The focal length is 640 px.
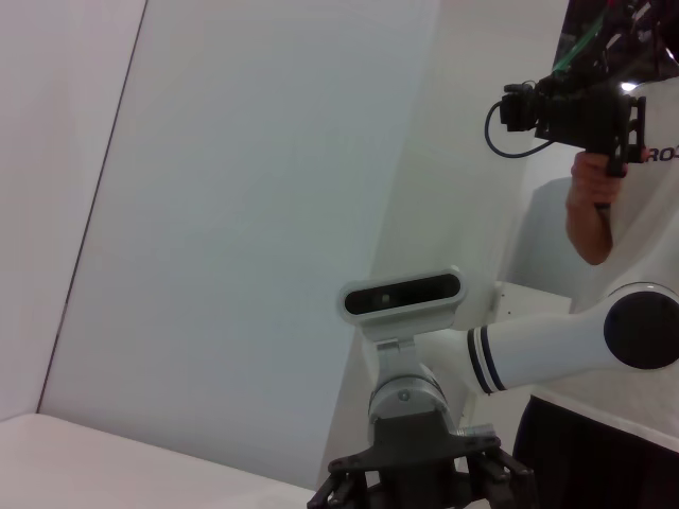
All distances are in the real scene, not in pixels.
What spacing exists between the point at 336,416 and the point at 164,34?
57.2 centimetres

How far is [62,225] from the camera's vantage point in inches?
31.66

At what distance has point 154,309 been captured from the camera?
861 millimetres

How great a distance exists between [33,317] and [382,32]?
0.597 metres

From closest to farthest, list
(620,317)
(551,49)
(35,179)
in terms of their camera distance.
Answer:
(620,317)
(35,179)
(551,49)

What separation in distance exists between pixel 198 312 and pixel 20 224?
24.6cm

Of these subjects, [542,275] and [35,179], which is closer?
[35,179]

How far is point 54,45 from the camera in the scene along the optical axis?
708 millimetres

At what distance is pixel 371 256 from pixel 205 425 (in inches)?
12.46

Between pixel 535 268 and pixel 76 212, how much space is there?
2311 mm

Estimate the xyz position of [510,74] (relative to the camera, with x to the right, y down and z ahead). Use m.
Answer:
(0.522, -0.536, 1.905)

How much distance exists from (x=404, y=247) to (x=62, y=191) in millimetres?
1171

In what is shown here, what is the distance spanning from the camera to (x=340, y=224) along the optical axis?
887 mm

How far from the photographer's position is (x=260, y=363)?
0.865 metres

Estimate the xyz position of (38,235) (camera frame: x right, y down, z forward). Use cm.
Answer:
(-34.3, -2.5, 76.2)

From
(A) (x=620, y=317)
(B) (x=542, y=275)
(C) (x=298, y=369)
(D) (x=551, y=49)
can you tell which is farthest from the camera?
(B) (x=542, y=275)

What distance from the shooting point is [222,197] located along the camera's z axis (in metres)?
0.880

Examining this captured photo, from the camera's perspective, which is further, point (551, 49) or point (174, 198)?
point (551, 49)

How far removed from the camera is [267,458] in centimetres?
85.7

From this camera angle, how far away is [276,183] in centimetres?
88.7

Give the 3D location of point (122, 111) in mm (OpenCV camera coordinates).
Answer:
(-283, -197, 879)

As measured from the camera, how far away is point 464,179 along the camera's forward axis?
6.150 feet

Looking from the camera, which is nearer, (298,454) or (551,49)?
(298,454)
